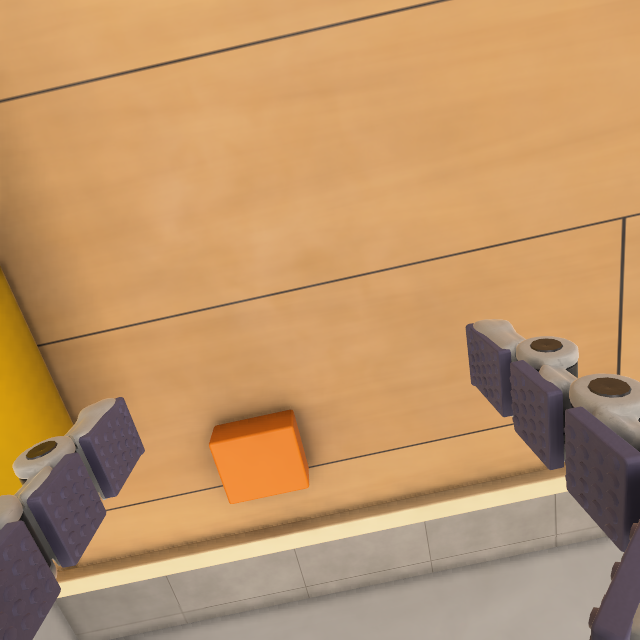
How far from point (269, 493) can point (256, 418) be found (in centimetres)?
5.0

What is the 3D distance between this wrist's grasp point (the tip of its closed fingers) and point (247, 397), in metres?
0.14

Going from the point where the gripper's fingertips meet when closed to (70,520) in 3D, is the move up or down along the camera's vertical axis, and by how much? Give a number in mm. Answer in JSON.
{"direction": "down", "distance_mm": 27}

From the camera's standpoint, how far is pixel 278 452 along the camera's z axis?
10.80 inches

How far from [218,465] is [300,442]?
0.06 m

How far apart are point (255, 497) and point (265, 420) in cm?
5.3

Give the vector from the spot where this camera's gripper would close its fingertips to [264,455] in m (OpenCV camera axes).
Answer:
(-0.028, 0.063, 0.127)

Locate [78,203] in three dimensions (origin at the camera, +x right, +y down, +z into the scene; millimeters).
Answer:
(-134, -64, 238)

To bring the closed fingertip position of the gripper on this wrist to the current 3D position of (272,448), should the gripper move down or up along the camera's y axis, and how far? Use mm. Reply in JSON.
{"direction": "down", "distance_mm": 58}

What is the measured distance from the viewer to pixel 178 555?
0.31 meters

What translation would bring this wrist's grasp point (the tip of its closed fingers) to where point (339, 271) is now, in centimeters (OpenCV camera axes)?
(1.9, -5.3, 11.2)

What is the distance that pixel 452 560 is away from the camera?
1353 mm

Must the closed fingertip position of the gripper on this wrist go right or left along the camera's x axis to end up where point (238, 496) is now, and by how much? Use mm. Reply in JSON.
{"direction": "left", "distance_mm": 47}

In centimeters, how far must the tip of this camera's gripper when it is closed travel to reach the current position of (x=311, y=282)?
12.2

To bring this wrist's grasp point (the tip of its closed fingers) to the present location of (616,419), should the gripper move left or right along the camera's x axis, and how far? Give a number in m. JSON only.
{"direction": "right", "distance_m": 0.065}

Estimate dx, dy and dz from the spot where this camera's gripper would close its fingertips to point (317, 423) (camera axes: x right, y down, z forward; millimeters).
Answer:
(5, 47, 147)

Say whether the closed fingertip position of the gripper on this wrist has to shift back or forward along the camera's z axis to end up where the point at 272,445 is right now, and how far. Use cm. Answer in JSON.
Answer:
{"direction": "forward", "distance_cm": 12.5}

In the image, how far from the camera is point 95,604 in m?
1.33

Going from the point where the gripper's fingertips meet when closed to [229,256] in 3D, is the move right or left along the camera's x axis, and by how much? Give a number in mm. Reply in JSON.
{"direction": "left", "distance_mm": 46}

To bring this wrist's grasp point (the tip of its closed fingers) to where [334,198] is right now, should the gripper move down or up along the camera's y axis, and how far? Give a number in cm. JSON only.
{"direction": "up", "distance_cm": 9.3}
